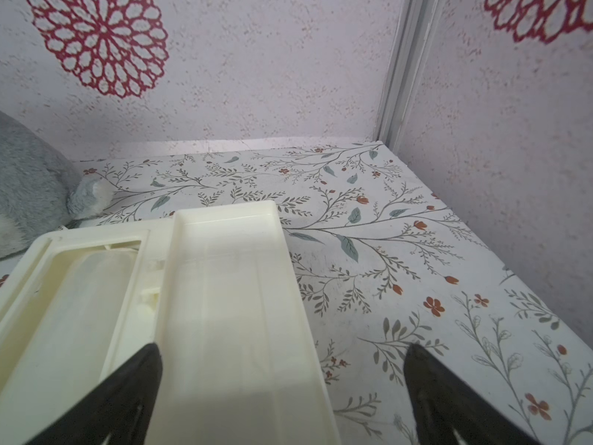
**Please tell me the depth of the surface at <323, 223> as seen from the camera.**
30.1 cm

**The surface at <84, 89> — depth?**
37.0 cm

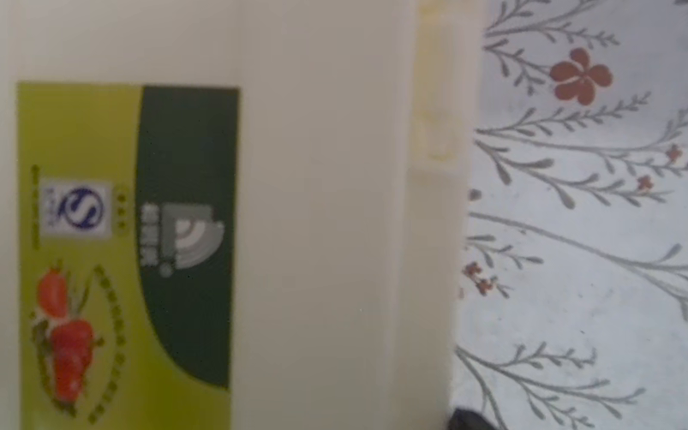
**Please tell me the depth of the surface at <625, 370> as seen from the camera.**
20.3 cm

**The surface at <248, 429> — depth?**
10.5 cm

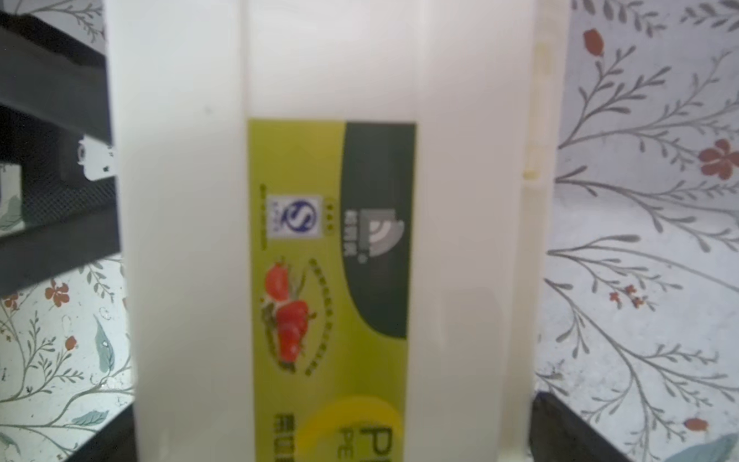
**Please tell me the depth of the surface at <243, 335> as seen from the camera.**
7.2 cm

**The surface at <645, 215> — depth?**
15.6 cm

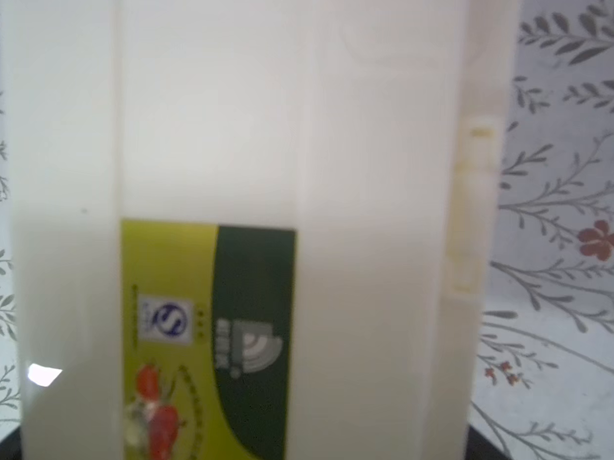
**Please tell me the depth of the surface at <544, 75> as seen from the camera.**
13.9 cm

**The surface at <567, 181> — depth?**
14.4 cm

